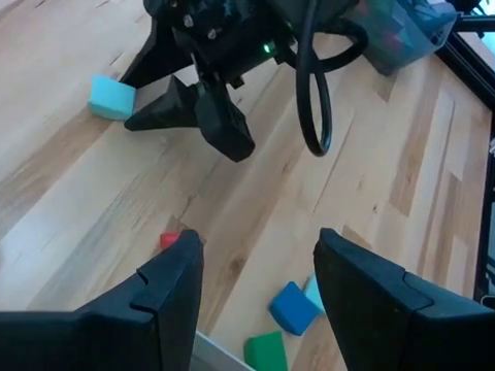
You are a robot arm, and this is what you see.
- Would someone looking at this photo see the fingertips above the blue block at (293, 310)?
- Yes
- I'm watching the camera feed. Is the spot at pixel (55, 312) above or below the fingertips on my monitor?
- Below
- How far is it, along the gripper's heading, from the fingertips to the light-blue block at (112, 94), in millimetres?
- 202 millimetres
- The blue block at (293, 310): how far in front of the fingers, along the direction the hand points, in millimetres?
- 150 millimetres
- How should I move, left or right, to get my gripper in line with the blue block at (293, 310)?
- Right
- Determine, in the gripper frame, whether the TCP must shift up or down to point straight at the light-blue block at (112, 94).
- Up
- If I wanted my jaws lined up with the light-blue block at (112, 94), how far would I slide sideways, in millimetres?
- 110 millimetres left
